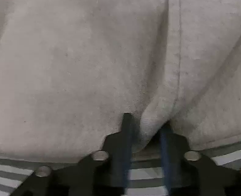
Which is farther from the spot the photo was taken from, the point at (190, 73) or the pants at pixel (85, 35)? -> the pants at pixel (85, 35)
Given the point at (145, 173) and the point at (37, 84), return the one farther from the camera. -> the point at (37, 84)
Distance from camera to the point at (184, 62): does it exceed 2.7 inches? Return a boolean. -> true
I want to know how far the point at (11, 44) is from the camera. -> 6.8 inches
How far does the camera sit from the point at (209, 150)? -> 4.6 inches
i need the depth for the point at (120, 66) -> 5.4 inches
